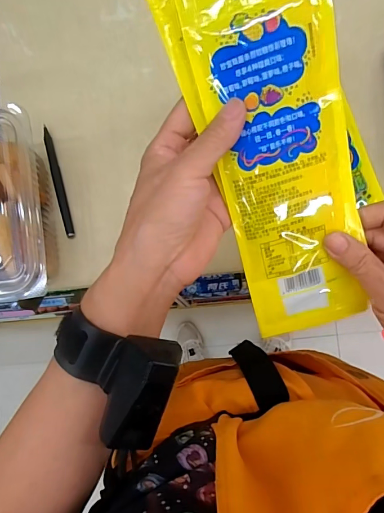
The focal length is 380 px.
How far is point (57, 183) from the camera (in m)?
0.425
